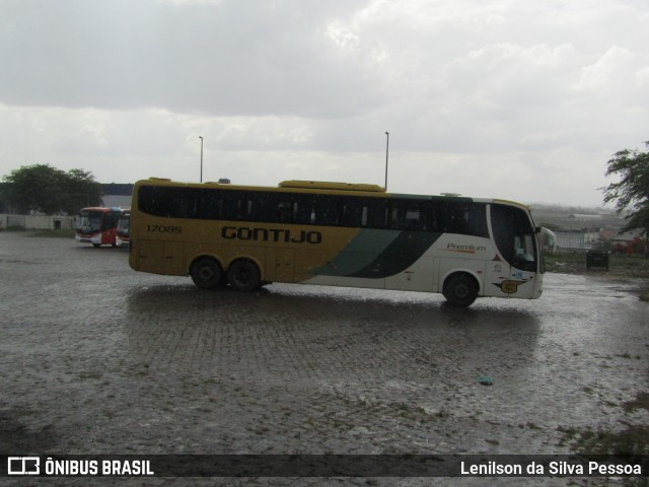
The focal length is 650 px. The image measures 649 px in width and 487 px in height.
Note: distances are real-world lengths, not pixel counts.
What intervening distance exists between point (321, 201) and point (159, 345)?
28.8 ft

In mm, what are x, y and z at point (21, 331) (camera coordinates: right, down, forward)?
(-5289, 1533, 11359)

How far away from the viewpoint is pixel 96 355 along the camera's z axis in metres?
9.48

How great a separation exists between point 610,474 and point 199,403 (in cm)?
417

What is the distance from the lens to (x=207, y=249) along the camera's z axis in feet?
61.9

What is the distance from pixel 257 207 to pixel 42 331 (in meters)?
8.26

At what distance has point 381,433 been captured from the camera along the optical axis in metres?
6.42

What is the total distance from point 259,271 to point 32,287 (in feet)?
20.7

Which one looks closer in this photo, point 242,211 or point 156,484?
point 156,484

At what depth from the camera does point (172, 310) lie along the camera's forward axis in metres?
14.5

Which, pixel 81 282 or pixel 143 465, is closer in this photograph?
pixel 143 465

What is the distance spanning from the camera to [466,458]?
5848mm

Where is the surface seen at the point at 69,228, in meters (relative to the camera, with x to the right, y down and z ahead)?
(-29.74, -1.71, 75.81)

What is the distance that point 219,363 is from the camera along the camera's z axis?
30.4 ft

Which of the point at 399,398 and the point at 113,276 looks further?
the point at 113,276

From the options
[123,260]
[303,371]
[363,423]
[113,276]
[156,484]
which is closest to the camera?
[156,484]

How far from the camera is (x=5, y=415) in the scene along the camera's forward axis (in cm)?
650

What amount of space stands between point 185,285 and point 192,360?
1090 centimetres

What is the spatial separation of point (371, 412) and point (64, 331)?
668 cm

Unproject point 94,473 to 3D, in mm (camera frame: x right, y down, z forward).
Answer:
(-1829, 1829, 5176)

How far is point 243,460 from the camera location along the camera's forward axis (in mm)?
5551

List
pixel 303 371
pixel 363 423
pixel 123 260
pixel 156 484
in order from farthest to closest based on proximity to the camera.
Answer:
pixel 123 260
pixel 303 371
pixel 363 423
pixel 156 484

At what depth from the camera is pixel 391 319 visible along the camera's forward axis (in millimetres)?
14766
